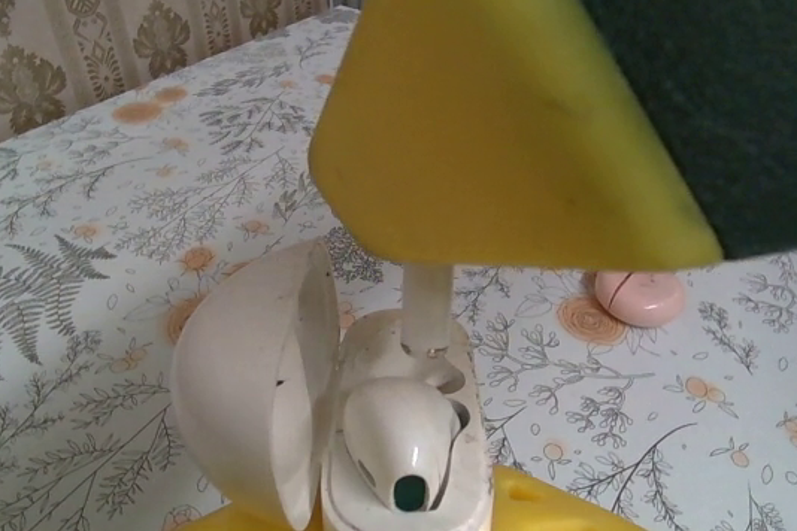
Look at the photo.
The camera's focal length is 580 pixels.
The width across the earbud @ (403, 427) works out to 1.3 centimeters.
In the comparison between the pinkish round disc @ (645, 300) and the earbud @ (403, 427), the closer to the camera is the earbud.
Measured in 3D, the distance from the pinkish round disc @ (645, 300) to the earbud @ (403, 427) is 29.8 centimeters.
